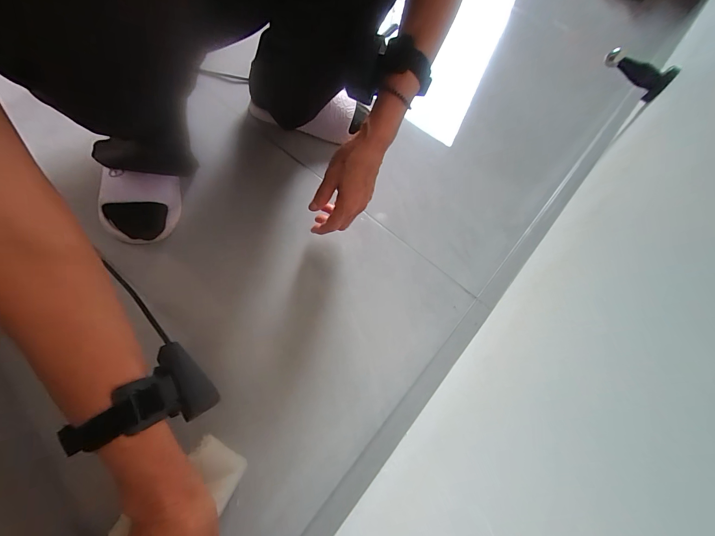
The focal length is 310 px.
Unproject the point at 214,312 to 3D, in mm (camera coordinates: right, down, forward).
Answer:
(-199, 62, 434)

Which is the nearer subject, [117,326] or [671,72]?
[117,326]

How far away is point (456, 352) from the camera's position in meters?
0.39

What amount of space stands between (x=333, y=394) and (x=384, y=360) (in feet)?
0.24

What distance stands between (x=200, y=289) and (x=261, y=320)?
0.10 metres

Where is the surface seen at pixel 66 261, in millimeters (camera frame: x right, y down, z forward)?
(-205, -4, 220)

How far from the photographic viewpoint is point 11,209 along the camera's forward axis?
0.19 m

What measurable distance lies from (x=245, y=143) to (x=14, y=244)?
41.4cm

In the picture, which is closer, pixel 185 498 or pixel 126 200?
pixel 185 498

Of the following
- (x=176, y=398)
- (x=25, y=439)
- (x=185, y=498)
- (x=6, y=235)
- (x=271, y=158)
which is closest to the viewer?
(x=6, y=235)

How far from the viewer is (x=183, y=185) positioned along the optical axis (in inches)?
18.50

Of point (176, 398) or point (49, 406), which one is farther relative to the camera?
point (49, 406)

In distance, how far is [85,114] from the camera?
0.40 meters

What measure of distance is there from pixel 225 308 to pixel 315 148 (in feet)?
0.97

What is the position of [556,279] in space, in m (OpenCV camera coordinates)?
(0.151, 0.009, 0.235)

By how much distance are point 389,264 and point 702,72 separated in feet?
1.20

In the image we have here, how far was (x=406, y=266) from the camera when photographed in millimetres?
451

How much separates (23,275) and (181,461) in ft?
0.57

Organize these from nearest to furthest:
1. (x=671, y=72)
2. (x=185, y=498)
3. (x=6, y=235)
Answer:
(x=6, y=235)
(x=185, y=498)
(x=671, y=72)

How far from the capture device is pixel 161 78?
409mm

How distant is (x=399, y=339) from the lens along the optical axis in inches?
15.96

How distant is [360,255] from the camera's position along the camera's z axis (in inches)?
17.64

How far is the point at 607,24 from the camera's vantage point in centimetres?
91.3
